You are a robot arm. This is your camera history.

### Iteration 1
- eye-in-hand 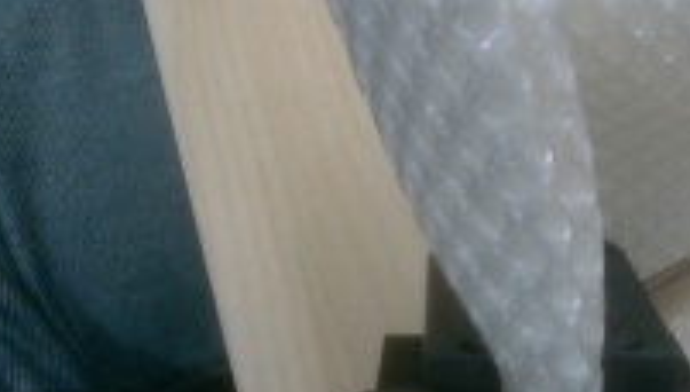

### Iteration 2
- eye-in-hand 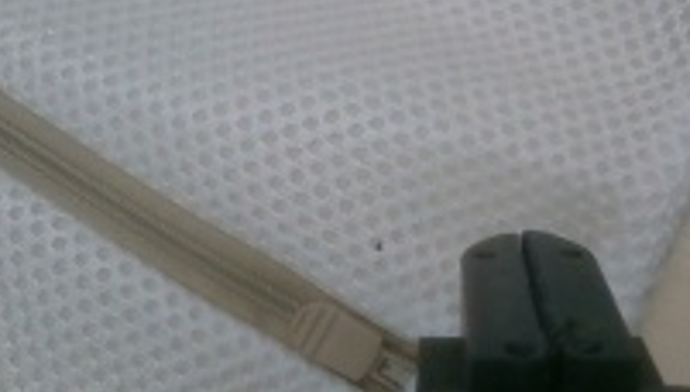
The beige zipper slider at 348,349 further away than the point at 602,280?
Yes
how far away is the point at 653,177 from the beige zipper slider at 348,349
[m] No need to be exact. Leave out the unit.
0.06
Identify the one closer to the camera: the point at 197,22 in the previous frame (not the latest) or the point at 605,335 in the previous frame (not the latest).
point at 605,335 in the previous frame (not the latest)
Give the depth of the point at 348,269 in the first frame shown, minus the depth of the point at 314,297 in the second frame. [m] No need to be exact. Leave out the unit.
0.02
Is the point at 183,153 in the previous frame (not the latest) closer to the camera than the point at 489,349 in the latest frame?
No
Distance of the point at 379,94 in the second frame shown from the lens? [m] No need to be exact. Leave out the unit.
0.15
